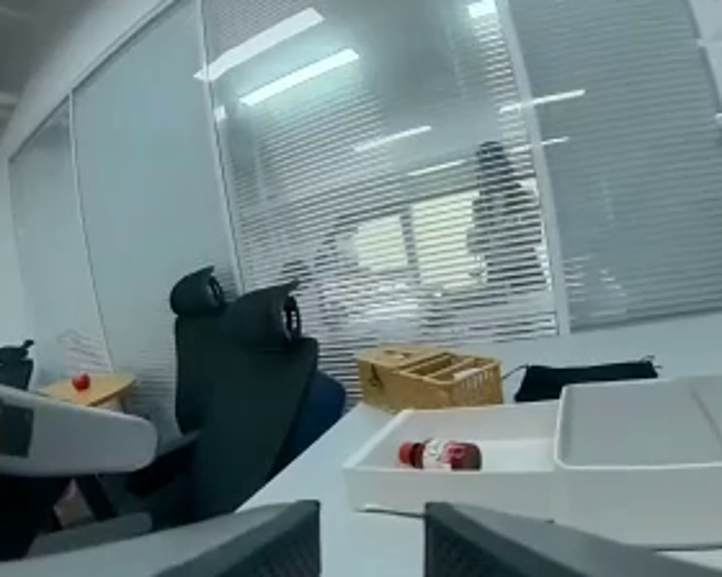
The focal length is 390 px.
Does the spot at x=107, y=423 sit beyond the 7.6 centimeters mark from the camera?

Yes

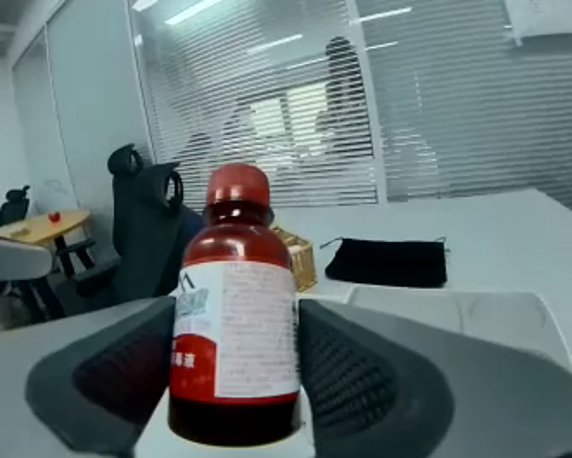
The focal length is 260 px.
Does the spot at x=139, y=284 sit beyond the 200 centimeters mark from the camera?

No

